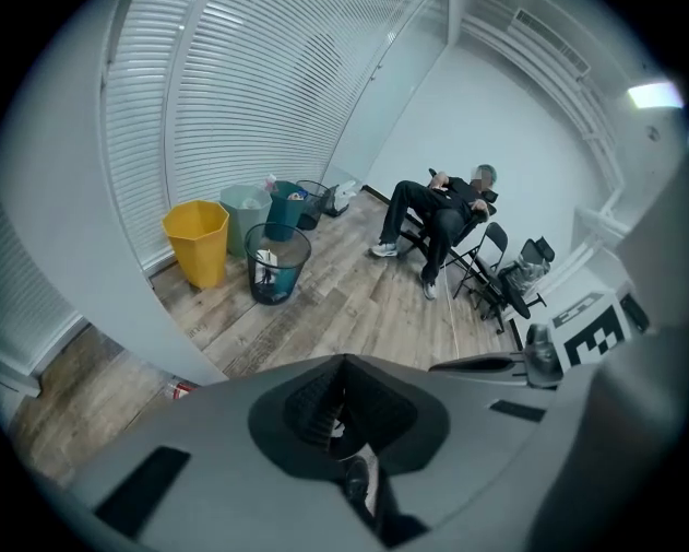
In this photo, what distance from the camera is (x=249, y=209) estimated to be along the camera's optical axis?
1.810ft

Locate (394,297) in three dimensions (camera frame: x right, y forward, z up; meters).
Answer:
(0.329, 1.045, -0.144)

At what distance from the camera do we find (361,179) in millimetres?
2024

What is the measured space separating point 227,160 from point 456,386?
0.867 m

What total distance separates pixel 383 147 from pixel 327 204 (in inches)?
54.71

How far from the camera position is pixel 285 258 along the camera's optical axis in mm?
694

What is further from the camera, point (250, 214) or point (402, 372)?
point (250, 214)

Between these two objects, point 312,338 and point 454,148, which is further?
point 454,148

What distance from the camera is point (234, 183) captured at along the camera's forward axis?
0.614 metres

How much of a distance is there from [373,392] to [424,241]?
5.628 ft

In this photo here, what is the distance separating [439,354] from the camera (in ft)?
2.934

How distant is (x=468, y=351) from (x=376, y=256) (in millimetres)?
1073

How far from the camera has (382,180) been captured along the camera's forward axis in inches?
83.08

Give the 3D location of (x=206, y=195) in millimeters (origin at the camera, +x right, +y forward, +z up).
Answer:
(-573, 530, 338)

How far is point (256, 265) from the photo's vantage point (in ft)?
1.714

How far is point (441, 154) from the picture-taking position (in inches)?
64.13

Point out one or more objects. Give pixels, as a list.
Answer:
- blinds (247,95)

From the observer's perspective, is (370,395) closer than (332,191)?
Yes
